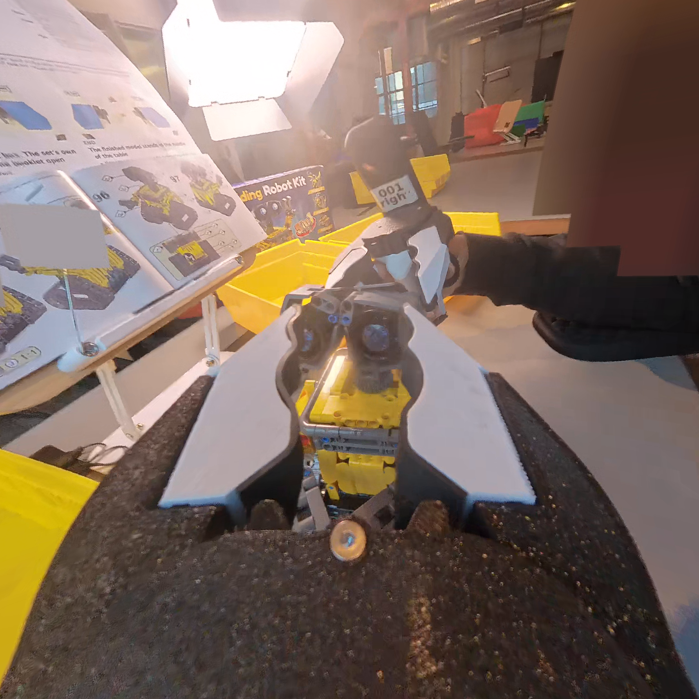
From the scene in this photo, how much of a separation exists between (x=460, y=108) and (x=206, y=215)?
5819 millimetres

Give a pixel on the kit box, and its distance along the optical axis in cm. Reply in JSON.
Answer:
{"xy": [286, 205], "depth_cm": 69.7}

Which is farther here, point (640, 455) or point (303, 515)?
point (640, 455)

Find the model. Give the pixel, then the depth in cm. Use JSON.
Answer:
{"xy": [354, 408], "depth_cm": 16.9}

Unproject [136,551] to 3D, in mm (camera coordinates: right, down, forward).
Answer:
(-36, 34, 56)

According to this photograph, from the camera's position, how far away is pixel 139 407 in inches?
17.69

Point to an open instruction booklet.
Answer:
(108,216)

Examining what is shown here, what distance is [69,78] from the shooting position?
12.31 inches

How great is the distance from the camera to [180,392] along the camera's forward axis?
1.495 ft

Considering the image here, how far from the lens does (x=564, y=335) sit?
0.383 meters

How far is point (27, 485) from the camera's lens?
27.0cm

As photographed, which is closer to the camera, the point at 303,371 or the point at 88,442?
the point at 303,371

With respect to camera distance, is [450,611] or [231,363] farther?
[231,363]

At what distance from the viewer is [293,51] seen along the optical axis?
0.576 metres

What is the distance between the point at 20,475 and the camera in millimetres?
265

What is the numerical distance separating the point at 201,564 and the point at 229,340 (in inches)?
21.94

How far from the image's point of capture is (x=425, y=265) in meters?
0.221

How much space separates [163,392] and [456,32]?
676.6 cm

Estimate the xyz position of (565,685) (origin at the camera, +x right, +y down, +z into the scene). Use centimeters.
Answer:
(2.7, 4.1, 3.9)

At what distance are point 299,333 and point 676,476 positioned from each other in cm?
32.5

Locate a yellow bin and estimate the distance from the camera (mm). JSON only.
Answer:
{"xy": [266, 278], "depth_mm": 651}
